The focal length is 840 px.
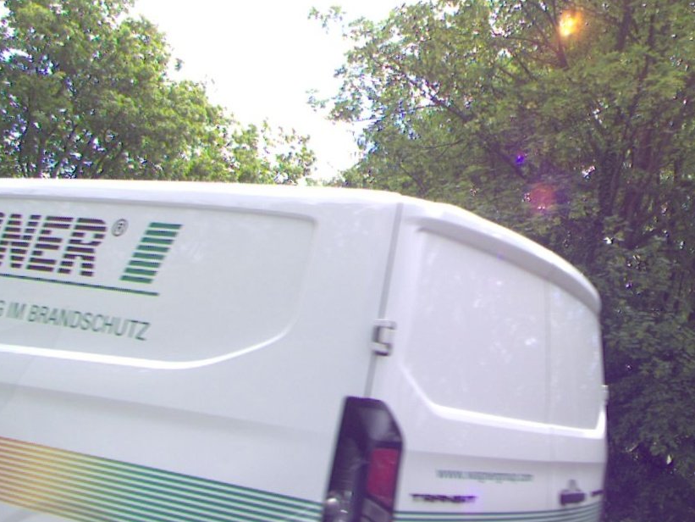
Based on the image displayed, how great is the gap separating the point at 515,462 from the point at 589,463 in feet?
2.02

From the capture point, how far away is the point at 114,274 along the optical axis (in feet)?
9.03

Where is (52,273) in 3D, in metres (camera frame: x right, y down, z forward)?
(-0.92, 0.05, 2.85)

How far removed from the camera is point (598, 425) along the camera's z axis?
10.3ft

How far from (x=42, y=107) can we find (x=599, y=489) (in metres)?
25.8

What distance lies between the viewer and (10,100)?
100.0ft

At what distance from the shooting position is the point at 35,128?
30032mm

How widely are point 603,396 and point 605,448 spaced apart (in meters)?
0.26

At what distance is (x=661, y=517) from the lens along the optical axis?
397 inches

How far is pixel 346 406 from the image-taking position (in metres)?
2.12

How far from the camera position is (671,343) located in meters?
11.0

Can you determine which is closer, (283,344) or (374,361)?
(374,361)

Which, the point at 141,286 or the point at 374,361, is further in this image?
the point at 141,286

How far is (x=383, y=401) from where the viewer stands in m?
2.09

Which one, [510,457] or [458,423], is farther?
[510,457]

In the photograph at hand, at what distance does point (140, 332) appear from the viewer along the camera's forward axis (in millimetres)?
2566

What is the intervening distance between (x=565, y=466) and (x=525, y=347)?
44cm

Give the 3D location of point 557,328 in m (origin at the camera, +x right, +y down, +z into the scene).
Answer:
(0.71, 0.22, 2.77)

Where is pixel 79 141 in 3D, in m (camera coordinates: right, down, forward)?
(-9.63, -4.02, 33.29)

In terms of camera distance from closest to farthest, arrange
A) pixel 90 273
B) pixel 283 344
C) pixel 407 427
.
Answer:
pixel 407 427
pixel 283 344
pixel 90 273

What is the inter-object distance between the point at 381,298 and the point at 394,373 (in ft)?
0.61

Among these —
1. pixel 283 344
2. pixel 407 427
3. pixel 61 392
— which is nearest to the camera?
pixel 407 427

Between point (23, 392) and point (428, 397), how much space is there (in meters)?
1.28
